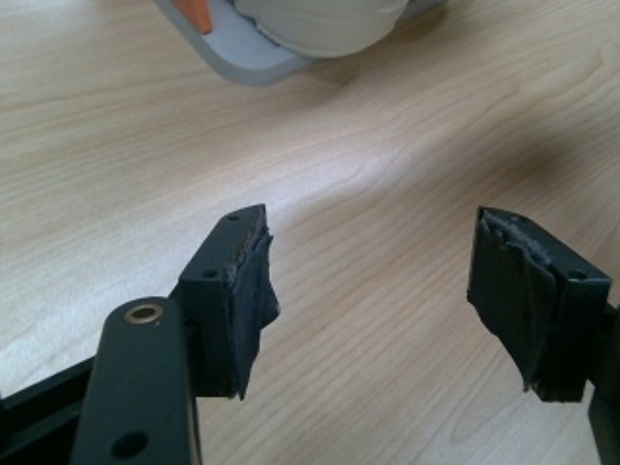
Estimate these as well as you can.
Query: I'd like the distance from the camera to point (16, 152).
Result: Roughly 172 millimetres from the viewpoint.
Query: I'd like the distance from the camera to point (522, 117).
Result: Roughly 286 millimetres from the viewpoint.
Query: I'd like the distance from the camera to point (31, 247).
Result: Roughly 161 millimetres from the viewpoint.
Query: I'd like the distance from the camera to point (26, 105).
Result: Roughly 181 millimetres from the viewpoint.
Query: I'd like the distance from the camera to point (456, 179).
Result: Roughly 242 millimetres from the viewpoint.
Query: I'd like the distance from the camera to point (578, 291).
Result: Roughly 68 millimetres from the viewpoint.
